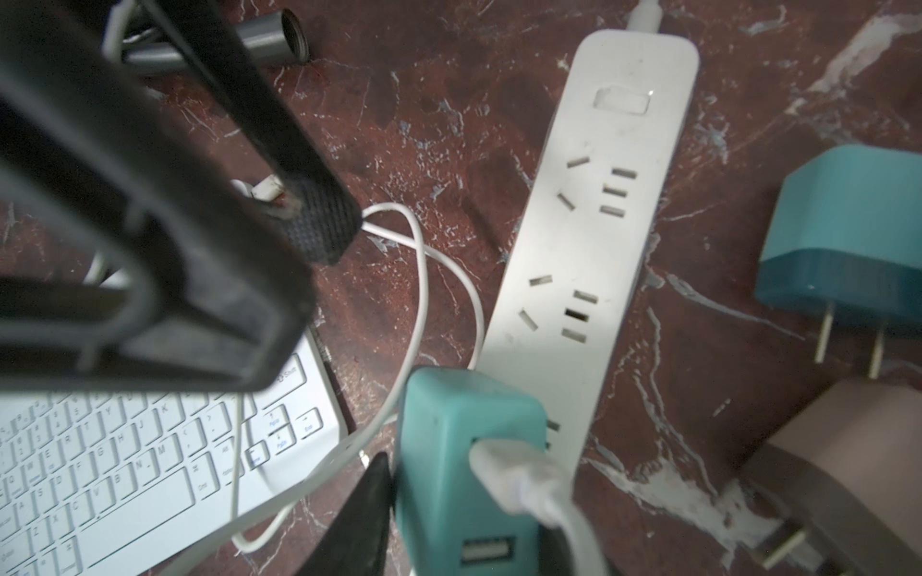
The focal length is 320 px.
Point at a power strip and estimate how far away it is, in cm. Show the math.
Location: (587, 221)
Endpoints: (522, 222), (640, 260)
Span in pixels = sqrt((640 - 522)^2 + (260 - 222)^2) = 124 px
Actual span ≈ 4.0 cm
Distance from the camera = focal length * actual span / span in pixels = 320 * 4.0 / 124 = 10.3 cm
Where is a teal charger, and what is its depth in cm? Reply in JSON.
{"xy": [462, 536], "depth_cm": 6.7}
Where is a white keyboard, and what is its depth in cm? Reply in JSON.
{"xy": [116, 466], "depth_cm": 17.8}
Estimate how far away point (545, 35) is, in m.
0.149
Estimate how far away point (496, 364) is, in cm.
11.3
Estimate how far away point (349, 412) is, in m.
0.152
